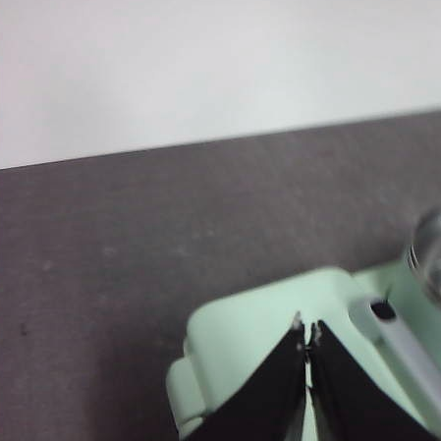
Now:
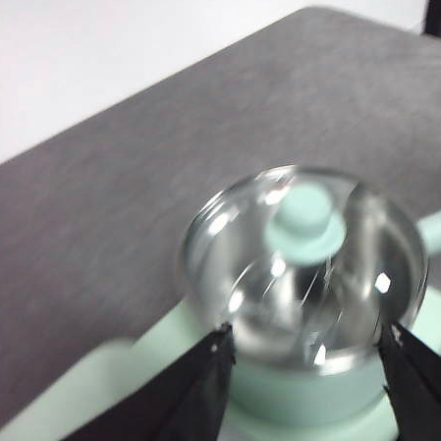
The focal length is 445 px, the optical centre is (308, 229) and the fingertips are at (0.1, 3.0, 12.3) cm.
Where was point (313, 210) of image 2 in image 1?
out of view
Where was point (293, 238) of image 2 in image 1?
out of view
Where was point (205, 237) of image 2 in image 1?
[435, 226]
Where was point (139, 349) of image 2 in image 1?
[355, 281]
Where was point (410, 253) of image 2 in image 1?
out of view
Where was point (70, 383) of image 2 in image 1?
[312, 281]
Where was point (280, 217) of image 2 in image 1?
out of view
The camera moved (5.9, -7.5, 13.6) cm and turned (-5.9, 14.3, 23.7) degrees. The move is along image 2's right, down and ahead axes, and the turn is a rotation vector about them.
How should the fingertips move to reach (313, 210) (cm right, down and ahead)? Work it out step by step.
Same point in image 1: out of view, so can't triangulate
Depth by eye ≈ 26.2 cm
Right of the camera = (x - centre x) × depth / focal length = (313 - 308) × 26.2 / 445 = 0.3 cm
Down from the camera = (y - centre y) × depth / focal length = (210 - 229) × 26.2 / 445 = -1.1 cm
Offset = (right, down, depth) - fingertips = (0.3, -1.1, 26.2) - (0.1, 3.0, 12.3) = (0.2, -4.1, 13.9) cm
Between the fingers? no
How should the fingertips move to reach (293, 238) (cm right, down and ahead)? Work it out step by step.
Same point in image 1: out of view, so can't triangulate
Depth by eye ≈ 26.8 cm
Right of the camera = (x - centre x) × depth / focal length = (293 - 308) × 26.8 / 445 = -0.9 cm
Down from the camera = (y - centre y) × depth / focal length = (238 - 229) × 26.8 / 445 = 0.5 cm
Offset = (right, down, depth) - fingertips = (-0.9, 0.5, 26.8) - (0.1, 3.0, 12.3) = (-1.0, -2.5, 14.5) cm
Between the fingers? no
